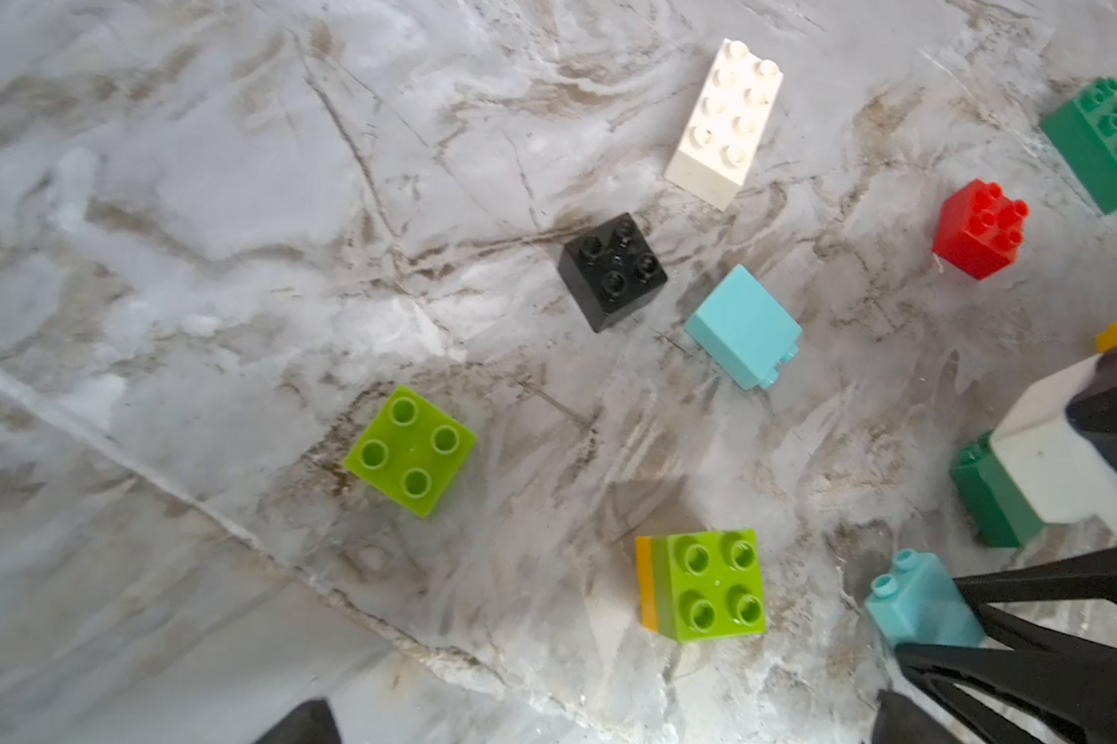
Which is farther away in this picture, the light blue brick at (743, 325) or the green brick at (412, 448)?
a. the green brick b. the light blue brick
b

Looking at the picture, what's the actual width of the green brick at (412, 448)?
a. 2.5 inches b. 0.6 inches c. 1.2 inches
c

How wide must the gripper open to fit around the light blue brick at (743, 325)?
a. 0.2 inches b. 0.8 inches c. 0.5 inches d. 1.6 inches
d

